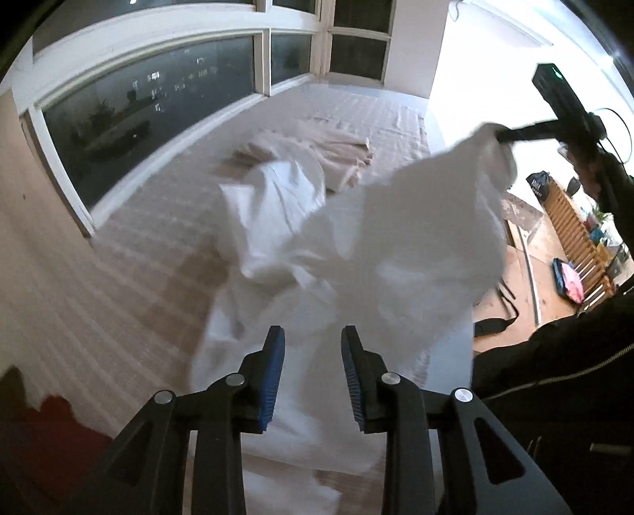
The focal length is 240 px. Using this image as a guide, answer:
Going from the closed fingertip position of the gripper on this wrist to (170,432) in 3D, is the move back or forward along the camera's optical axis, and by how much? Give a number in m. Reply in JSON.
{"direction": "back", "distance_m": 0.082}

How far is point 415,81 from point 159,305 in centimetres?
162.2

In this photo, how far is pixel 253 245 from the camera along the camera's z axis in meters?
0.280

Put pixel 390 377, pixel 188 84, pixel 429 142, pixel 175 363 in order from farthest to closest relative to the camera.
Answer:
pixel 429 142, pixel 188 84, pixel 175 363, pixel 390 377

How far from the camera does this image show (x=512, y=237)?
1051mm

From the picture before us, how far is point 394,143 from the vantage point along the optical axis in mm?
617

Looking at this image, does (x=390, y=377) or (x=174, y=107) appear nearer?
(x=390, y=377)

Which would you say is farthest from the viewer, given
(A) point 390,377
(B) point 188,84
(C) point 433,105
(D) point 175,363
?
(C) point 433,105

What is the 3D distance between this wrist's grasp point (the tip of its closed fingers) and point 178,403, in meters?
0.083

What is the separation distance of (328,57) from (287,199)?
1550 mm

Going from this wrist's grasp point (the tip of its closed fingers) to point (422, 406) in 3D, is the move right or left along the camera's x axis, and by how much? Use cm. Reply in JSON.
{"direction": "right", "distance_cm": 3.2}

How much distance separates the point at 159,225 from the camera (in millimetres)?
379

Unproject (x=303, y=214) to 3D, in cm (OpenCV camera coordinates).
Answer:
(-1.7, -6.8, 32.5)

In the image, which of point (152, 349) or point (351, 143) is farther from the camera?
point (351, 143)

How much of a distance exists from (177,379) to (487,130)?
0.483 meters

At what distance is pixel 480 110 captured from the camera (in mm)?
1002

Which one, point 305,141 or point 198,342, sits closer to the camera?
point 198,342

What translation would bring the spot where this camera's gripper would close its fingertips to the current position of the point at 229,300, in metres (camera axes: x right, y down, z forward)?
(-0.109, 0.010, 0.160)

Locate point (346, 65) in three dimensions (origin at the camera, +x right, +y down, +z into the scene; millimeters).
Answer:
(212, -1348, 1218)

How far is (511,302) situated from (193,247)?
1139 millimetres

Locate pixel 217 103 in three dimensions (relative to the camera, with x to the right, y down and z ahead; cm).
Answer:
(-34.4, -56.6, 65.9)

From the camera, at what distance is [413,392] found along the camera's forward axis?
0.064 meters

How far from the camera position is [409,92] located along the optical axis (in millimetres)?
1140

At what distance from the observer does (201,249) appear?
1.159 feet

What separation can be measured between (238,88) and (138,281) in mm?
821

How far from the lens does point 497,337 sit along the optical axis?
2.245 ft

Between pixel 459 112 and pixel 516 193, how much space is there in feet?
2.083
